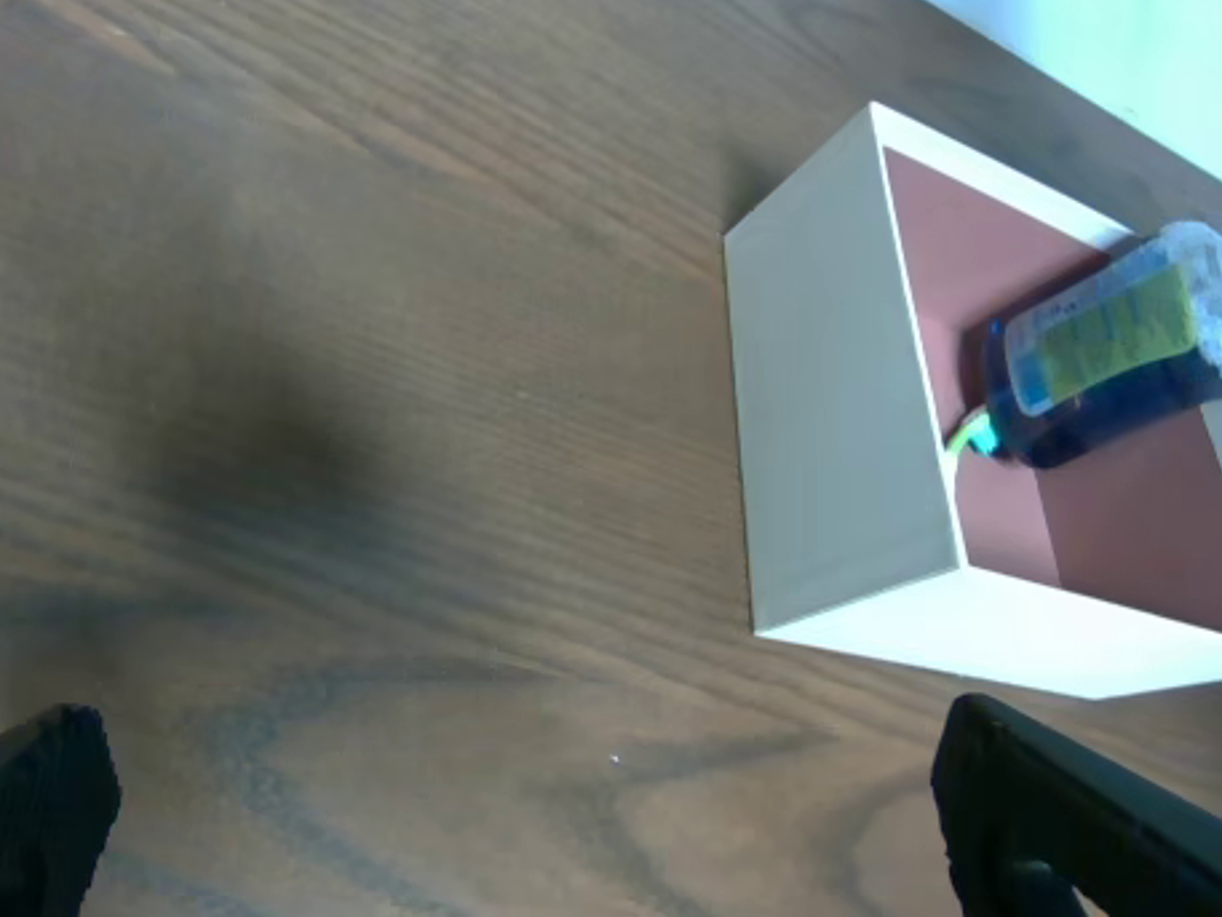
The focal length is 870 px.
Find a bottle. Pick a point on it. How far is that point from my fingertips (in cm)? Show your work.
Where the fingertips would meet: pixel (495, 743), depth ≈ 9.5 cm
Bottle: pixel (1153, 340), depth ≈ 35.2 cm
Forward = object depth − fingertip depth = 35.2 − 9.5 = 25.7 cm
Right of the fingertips ≈ 26.7 cm
Down from the fingertips ≈ -7.3 cm
Total distance = √(forward² + right² + down²) = √(25.7² + 26.7² + (-7.3)²) = 37.8 cm
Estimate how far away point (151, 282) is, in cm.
27.4
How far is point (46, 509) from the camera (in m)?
0.235
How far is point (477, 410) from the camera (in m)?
0.308
